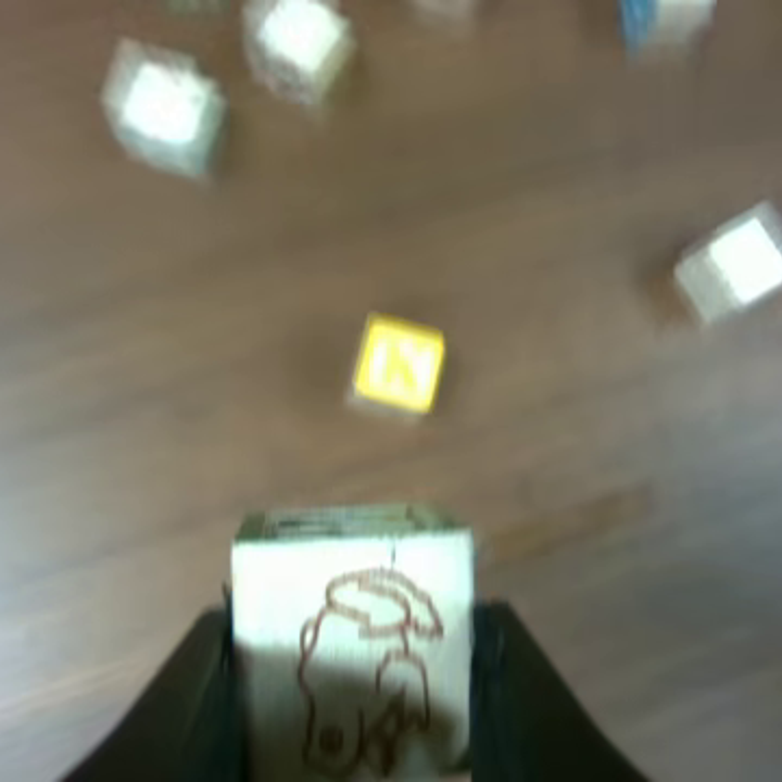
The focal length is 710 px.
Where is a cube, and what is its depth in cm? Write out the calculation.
Pixel: (352, 576)
Opposite edges: (235, 642), (470, 642)
Span in pixels = 470 - 235 = 235 px
Actual span ~ 2.8 cm
Depth = focal length * actual span / span in pixels = 710 * 2.8 / 235 = 8.5 cm
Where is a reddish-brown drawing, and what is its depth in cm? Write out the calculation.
Pixel: (366, 704)
Opposite edges: (298, 673), (426, 673)
Span in pixels = 426 - 298 = 128 px
Actual span ~ 1.5 cm
Depth = focal length * actual span / span in pixels = 710 * 1.5 / 128 = 8.3 cm
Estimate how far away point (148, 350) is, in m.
0.282
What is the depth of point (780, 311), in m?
0.322
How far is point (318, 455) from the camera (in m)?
0.283
